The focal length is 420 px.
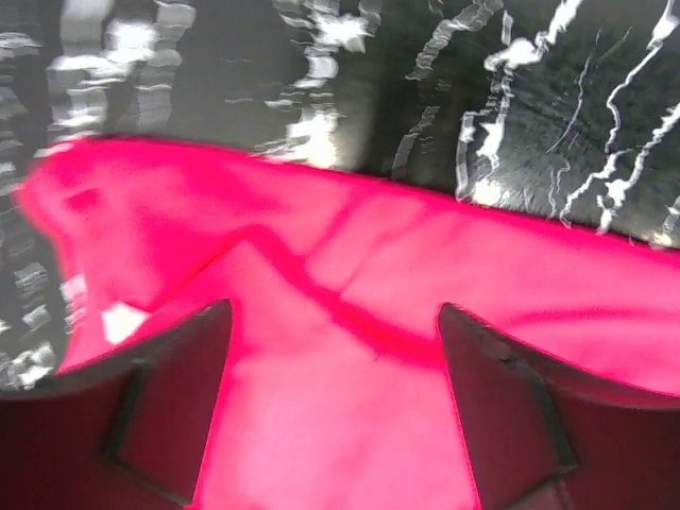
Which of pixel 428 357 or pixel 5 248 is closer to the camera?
pixel 428 357

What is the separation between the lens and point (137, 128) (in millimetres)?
229

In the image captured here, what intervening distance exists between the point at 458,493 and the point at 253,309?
0.18 metres

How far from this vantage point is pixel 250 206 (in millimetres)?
228

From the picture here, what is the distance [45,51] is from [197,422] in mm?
227

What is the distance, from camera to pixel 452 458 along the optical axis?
267 mm

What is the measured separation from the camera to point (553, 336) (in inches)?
8.82

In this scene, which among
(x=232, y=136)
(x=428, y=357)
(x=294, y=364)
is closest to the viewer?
(x=232, y=136)

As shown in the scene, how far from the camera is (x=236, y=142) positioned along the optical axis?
22.2 cm

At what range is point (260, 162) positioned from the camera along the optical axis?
0.729 ft

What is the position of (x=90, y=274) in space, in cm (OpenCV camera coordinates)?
(-16.5, 1.0, 27.1)

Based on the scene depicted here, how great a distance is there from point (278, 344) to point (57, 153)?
0.17 m

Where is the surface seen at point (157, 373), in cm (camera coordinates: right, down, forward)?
(-3.9, 2.4, 8.8)

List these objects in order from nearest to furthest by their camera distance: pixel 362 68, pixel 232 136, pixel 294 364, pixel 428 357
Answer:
pixel 362 68
pixel 232 136
pixel 428 357
pixel 294 364

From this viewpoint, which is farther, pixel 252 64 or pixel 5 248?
pixel 5 248

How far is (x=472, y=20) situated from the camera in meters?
0.18

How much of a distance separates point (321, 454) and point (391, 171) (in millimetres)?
201

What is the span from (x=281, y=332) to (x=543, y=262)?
0.503 feet

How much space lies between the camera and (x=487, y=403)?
101 mm

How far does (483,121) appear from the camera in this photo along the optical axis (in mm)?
195

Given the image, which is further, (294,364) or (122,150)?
(294,364)

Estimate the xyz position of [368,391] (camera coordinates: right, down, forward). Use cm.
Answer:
(1.7, 8.4, 26.2)

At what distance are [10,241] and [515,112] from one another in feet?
1.05
